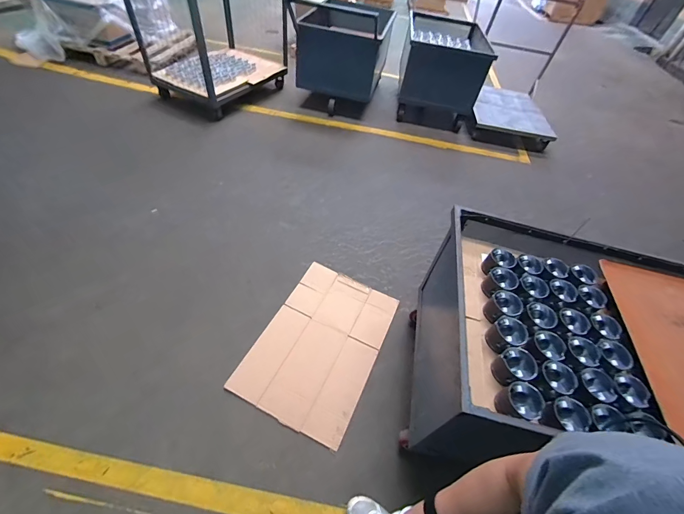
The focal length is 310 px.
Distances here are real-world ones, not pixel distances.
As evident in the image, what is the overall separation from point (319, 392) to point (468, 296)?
0.723 m

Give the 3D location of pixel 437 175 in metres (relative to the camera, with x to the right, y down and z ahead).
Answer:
(0.741, -0.629, 2.445)

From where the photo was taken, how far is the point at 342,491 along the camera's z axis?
1118mm

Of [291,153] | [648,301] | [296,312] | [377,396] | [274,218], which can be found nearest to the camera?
[648,301]

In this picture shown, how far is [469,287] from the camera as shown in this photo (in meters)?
1.059

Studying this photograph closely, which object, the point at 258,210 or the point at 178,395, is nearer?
the point at 178,395

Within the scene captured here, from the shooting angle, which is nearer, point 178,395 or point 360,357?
point 178,395

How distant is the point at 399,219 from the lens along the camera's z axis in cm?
207.1

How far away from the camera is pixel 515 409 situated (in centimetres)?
77.8

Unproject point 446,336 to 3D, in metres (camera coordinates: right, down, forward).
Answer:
(0.381, 0.288, 1.144)

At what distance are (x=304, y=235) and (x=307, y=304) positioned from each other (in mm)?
488

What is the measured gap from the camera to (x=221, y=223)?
1.948 m

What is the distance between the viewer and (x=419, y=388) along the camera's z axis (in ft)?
3.679

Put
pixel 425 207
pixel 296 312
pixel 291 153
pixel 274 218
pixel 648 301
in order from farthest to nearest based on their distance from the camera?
pixel 291 153 > pixel 425 207 > pixel 274 218 > pixel 296 312 > pixel 648 301

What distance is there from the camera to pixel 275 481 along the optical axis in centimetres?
112.4

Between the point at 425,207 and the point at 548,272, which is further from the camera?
the point at 425,207

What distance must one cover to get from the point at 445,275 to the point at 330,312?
1.935 ft

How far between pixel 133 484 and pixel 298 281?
3.289ft

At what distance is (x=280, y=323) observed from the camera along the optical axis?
1.463 meters

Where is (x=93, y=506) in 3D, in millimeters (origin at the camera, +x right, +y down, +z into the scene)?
(-798, 799, 1011)

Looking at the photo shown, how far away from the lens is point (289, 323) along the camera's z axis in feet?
4.825

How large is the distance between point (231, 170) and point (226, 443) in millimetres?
1922
